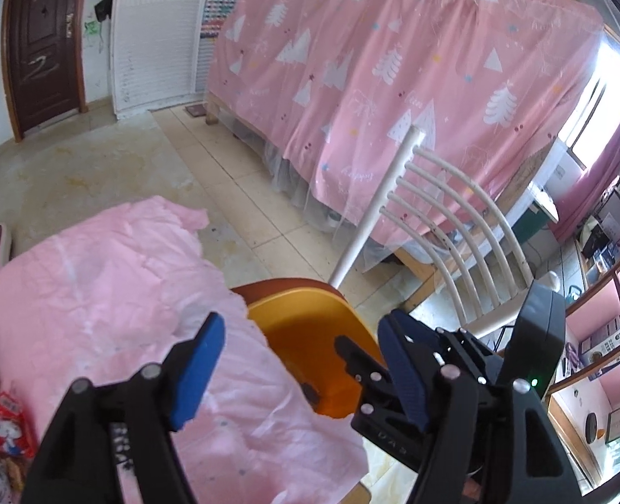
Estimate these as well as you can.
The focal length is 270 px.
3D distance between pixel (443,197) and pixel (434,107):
37 cm
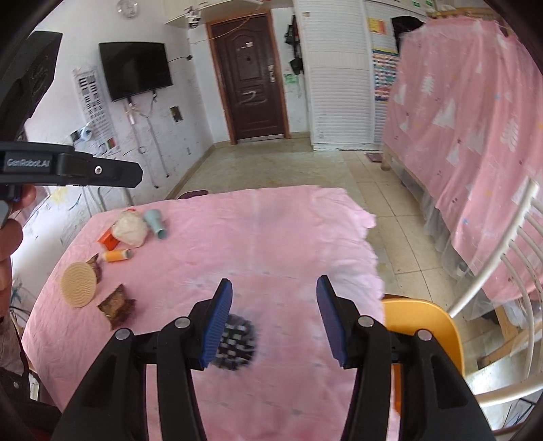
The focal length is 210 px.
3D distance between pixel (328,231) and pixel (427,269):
114 cm
